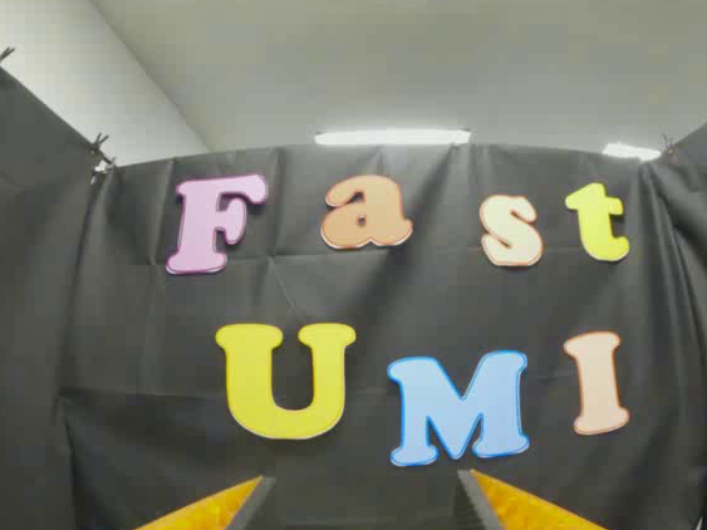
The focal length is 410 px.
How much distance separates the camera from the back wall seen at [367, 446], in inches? 34.5
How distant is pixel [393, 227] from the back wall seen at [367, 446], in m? 0.646
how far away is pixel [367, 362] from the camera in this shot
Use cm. 95.7
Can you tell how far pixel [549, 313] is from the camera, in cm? 88.1
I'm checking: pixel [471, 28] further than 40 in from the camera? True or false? true
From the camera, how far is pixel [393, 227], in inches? 42.4
